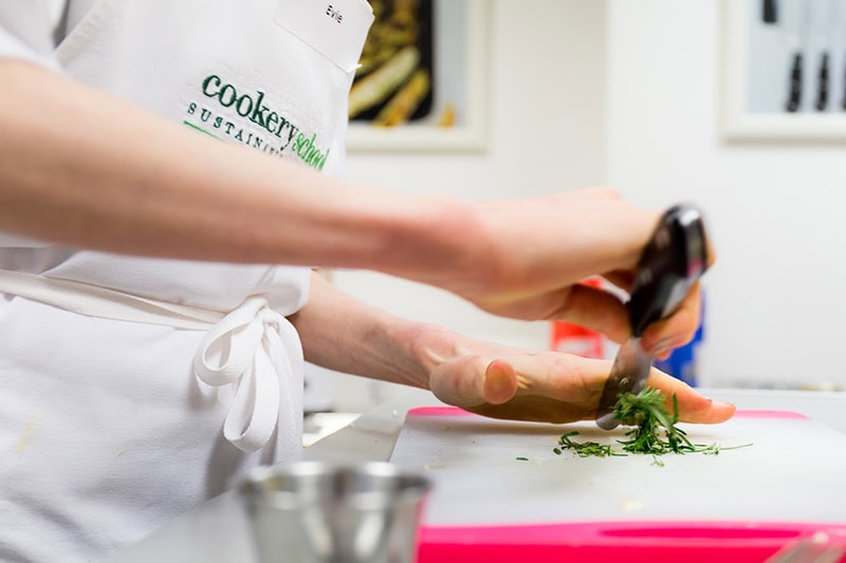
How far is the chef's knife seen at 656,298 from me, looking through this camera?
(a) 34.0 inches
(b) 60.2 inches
a
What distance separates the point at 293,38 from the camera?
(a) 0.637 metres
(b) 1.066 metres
b
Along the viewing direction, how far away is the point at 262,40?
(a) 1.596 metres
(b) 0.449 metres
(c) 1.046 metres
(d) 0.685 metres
c
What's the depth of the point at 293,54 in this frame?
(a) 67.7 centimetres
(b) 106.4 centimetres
b
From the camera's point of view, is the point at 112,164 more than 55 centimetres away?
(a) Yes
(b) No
a
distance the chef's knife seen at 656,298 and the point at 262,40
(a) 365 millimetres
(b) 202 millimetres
a
